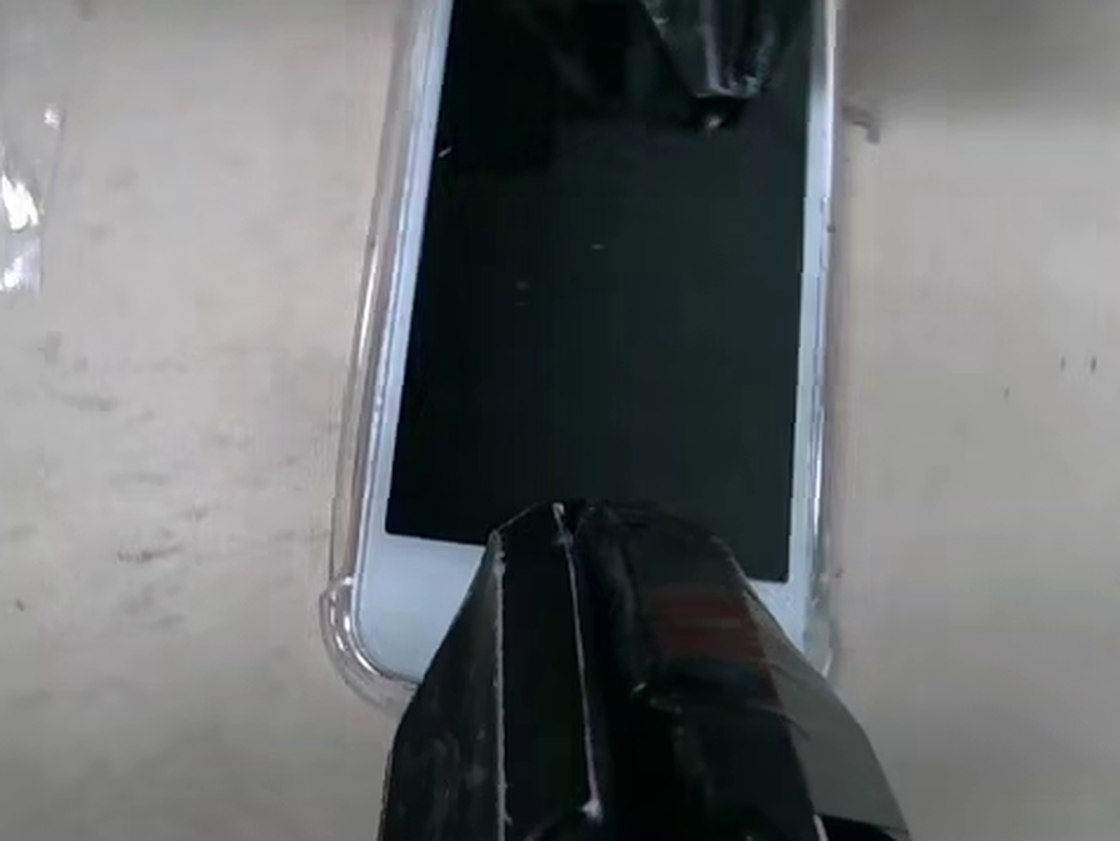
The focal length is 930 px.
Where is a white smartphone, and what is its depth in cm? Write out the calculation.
Location: (592, 306)
Opposite edges: (363, 299), (826, 304)
Span in pixels = √((826 − 363)² + (304 − 299)²) = 463 px
True span ≈ 5.8 cm
Depth = focal length × true span / span in pixels = 930 × 5.8 / 463 = 11.7 cm
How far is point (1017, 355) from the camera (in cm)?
11.7
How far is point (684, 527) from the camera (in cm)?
8.9
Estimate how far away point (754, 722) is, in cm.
6.2
